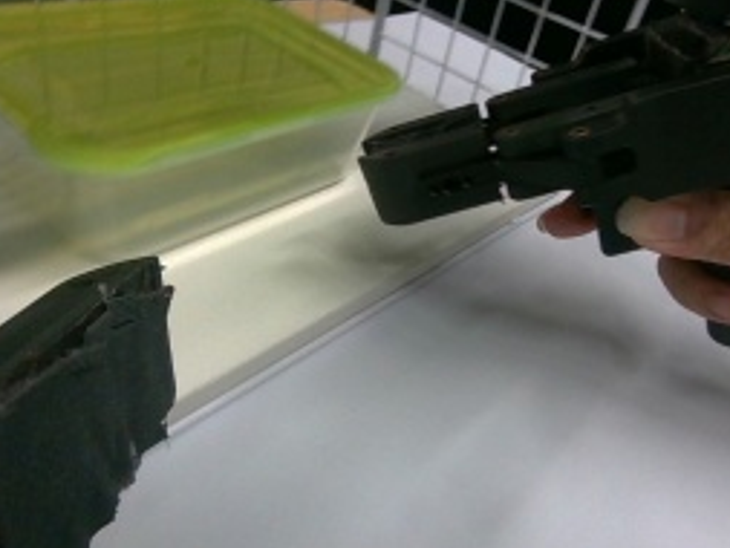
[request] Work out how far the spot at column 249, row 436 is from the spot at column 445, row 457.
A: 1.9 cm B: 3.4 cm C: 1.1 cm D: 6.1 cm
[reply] D: 6.1 cm
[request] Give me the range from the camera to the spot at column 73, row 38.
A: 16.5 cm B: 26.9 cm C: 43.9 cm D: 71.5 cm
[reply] B: 26.9 cm
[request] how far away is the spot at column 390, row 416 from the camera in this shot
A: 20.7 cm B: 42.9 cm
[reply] A: 20.7 cm
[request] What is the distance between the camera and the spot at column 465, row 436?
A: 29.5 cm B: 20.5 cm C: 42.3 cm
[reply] B: 20.5 cm
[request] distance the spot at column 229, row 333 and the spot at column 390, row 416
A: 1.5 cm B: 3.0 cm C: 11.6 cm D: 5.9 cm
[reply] D: 5.9 cm
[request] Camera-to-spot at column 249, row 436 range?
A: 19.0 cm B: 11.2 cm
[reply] A: 19.0 cm
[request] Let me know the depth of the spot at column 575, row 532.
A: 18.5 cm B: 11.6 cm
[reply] A: 18.5 cm
